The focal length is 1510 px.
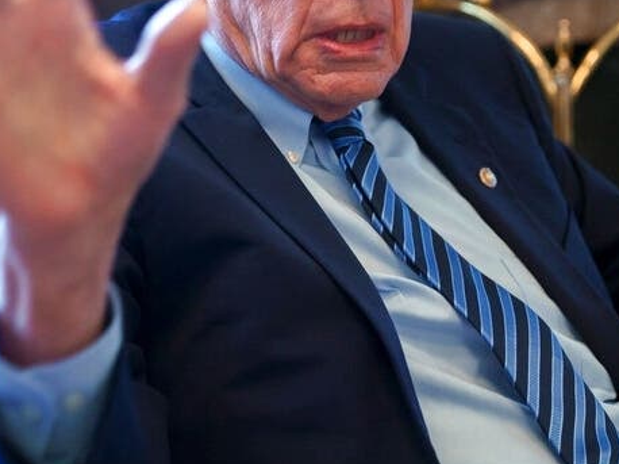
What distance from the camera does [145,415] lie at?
1.02 meters

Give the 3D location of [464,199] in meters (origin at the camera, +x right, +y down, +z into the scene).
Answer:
(0.15, -0.03, 1.45)

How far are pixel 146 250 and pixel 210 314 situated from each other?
0.23 ft

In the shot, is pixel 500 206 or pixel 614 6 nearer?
pixel 500 206

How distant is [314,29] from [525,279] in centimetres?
31

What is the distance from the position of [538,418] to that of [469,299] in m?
0.12

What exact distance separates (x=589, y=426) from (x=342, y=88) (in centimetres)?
36

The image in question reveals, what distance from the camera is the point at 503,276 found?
4.59ft

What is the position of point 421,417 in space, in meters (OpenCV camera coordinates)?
(0.09, 0.15, 1.19)

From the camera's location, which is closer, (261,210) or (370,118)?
(261,210)

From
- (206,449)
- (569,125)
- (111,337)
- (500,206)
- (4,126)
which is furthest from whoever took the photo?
(569,125)

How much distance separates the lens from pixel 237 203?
4.00 feet

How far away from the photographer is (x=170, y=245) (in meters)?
1.19

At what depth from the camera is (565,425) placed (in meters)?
1.29

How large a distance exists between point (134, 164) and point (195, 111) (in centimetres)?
52

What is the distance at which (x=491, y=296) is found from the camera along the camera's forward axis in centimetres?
132

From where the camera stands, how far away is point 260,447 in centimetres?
115

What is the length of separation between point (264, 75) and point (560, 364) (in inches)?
14.3

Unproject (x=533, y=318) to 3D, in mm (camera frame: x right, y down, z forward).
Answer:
(197, 76, 1326)

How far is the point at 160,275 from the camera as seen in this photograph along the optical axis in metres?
1.19

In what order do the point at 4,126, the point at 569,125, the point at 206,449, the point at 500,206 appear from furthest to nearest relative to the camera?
the point at 569,125 → the point at 500,206 → the point at 206,449 → the point at 4,126

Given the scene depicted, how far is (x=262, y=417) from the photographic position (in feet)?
3.80

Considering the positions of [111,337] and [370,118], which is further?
[370,118]
